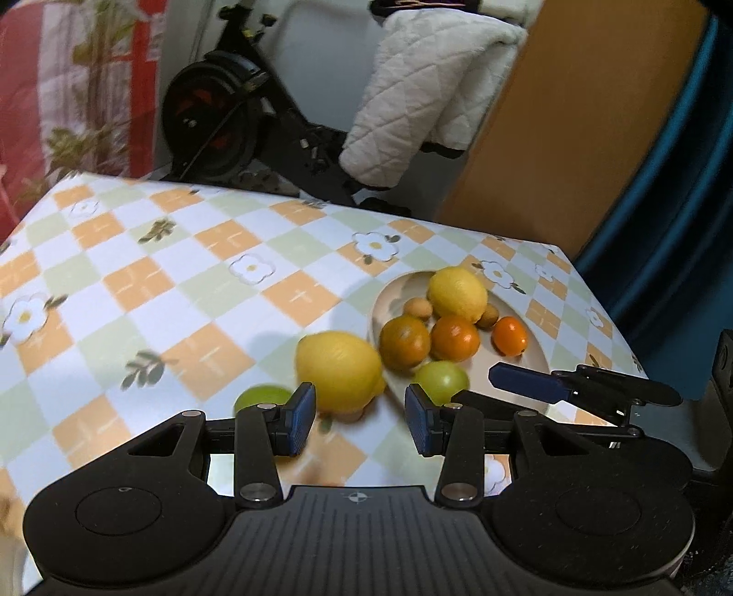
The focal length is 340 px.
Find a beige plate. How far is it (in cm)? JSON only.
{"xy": [408, 286], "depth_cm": 34.5}
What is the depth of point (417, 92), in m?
0.621
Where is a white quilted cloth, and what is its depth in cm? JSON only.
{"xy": [441, 63], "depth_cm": 56.7}
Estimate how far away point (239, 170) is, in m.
1.096
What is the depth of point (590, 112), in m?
0.436
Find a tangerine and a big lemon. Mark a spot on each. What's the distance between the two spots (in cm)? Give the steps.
Tangerine: pixel (510, 333), depth ≈ 32.2 cm
Big lemon: pixel (456, 290), depth ≈ 31.0 cm
Difference across the image ≈ 7.4 cm
Depth difference = 32.2 − 31.0 = 1.2 cm
Total distance = √(difference across the image² + depth difference²) = √(7.4² + 1.2²) = 7.5 cm
